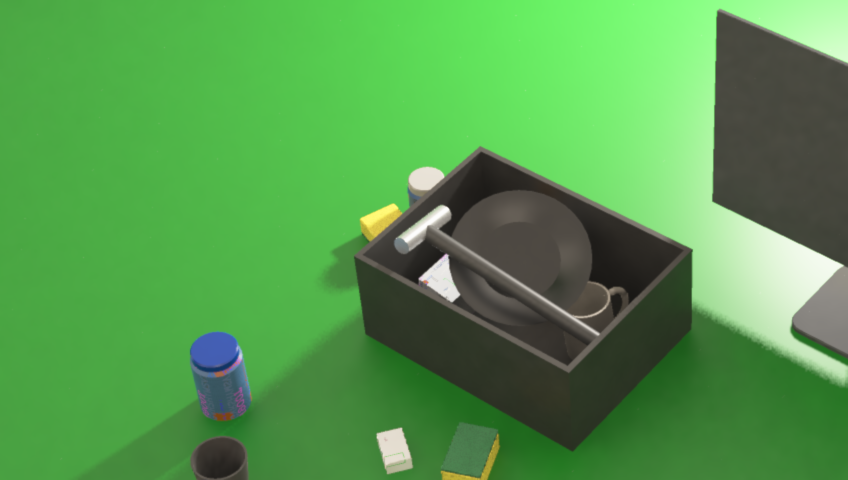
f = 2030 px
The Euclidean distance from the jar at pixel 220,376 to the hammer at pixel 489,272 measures 42 centimeters.
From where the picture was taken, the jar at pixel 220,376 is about 296 centimeters away.
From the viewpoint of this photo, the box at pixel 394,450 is 294 centimeters away.
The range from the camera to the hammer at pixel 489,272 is 298 centimeters.
